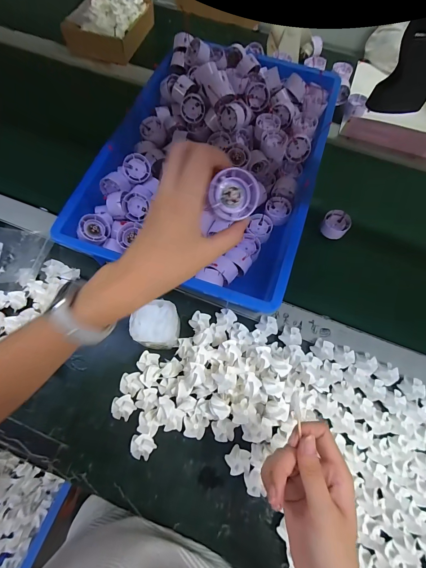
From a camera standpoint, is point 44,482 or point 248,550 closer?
point 248,550

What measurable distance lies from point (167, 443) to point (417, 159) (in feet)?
2.43

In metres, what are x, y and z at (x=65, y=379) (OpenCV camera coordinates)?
(-0.225, 0.146, 0.420)

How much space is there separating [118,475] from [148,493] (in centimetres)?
4.8

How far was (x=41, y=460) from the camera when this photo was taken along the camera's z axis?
392 millimetres

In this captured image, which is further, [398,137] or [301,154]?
[398,137]

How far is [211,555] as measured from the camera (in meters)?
0.36

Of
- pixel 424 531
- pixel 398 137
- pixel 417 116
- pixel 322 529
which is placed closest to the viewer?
pixel 322 529

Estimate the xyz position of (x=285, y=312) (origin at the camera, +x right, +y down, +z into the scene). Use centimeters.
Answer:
(12.2, 4.8, 45.9)

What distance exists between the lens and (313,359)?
41.1 cm

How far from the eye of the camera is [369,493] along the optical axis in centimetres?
35.4

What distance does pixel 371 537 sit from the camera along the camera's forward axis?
335mm

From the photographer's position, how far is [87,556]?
26.6cm

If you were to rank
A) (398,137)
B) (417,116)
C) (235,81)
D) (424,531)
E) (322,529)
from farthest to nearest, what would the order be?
1. (417,116)
2. (398,137)
3. (235,81)
4. (424,531)
5. (322,529)

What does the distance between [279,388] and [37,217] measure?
692 millimetres

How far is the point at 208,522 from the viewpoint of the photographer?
361mm

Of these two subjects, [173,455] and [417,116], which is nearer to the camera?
[173,455]

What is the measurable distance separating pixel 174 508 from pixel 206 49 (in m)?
0.78

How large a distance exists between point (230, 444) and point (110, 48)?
0.91m

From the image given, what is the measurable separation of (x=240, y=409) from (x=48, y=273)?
0.38 meters

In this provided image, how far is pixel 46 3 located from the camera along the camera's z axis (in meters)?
1.24

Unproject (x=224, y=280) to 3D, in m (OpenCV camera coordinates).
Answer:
(0.018, -0.006, 0.442)

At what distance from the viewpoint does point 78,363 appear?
1.407 feet
